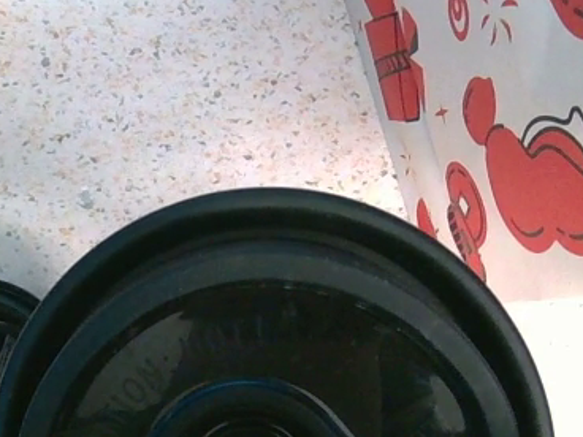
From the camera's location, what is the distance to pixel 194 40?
12.48 inches

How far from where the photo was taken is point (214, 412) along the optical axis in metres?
0.078

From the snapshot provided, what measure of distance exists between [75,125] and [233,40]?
90mm

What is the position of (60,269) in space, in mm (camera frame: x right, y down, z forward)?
(-111, 25, 289)

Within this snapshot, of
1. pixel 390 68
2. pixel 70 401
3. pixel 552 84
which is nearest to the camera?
pixel 70 401

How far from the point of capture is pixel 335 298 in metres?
0.081

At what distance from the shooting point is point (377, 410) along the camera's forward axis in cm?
8.1

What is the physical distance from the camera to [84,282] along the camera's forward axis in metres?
0.090

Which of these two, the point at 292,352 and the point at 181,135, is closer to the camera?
the point at 292,352

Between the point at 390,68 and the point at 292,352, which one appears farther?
the point at 390,68

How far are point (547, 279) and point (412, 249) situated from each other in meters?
0.126

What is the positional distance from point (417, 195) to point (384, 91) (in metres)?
0.052

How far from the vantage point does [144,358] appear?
0.263 ft

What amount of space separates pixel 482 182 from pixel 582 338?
5.63 inches

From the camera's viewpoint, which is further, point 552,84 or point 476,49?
point 476,49

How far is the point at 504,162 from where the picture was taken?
0.206 metres

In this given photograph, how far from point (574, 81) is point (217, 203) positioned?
0.368ft

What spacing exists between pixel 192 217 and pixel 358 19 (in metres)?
0.248

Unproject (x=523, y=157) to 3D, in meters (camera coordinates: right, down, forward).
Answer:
(0.070, -0.018, 0.194)

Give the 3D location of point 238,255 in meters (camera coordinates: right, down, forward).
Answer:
(-0.007, 0.005, 0.081)

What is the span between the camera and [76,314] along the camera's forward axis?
0.296 ft

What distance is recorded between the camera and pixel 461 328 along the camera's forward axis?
0.091 m

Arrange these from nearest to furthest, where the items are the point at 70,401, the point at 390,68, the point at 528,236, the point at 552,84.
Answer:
the point at 70,401, the point at 552,84, the point at 528,236, the point at 390,68
